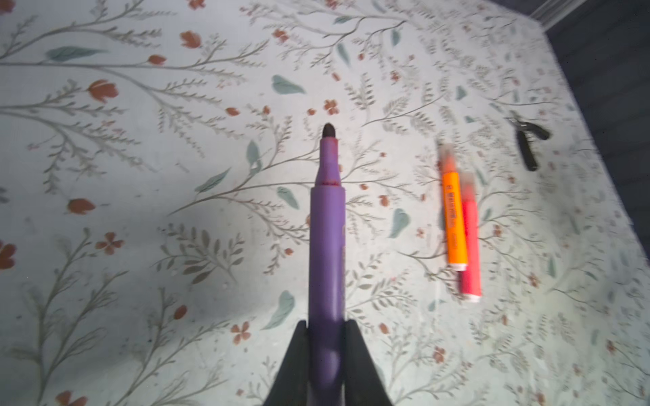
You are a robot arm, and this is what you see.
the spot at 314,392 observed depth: 6.1 cm
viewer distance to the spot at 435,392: 19.3 cm
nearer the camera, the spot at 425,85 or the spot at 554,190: the spot at 425,85
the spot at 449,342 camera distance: 21.2 cm
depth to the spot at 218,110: 18.0 cm
